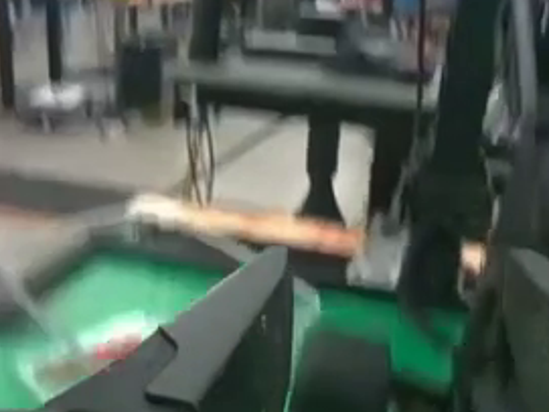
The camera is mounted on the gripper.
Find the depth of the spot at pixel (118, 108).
4207 millimetres
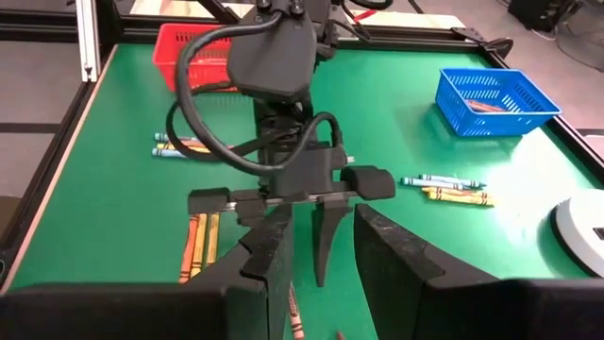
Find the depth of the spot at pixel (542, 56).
2556 millimetres
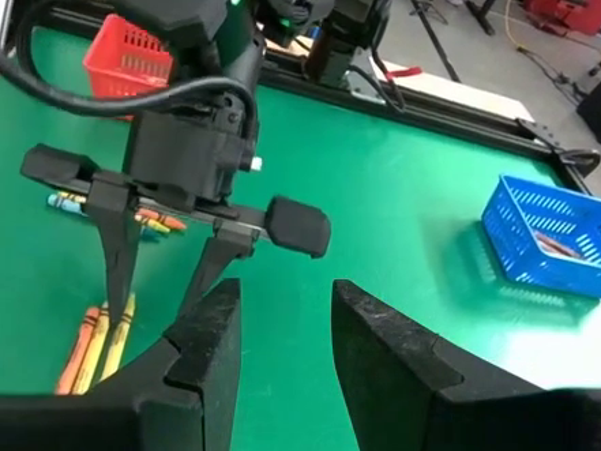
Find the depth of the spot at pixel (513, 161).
656 millimetres
